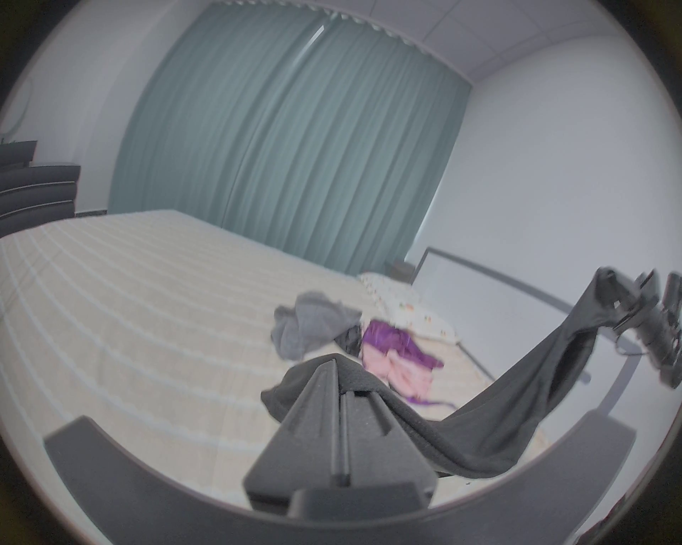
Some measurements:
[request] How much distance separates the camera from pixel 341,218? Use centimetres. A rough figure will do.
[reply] 154 cm.
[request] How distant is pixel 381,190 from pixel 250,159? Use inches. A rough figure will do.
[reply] 45 in.
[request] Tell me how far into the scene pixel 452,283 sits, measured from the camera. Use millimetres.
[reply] 1050 mm.
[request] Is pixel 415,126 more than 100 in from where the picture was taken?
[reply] Nope.
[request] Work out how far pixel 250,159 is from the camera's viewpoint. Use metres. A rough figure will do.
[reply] 1.28 m.
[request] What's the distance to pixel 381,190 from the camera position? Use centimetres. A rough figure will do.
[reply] 154 cm.
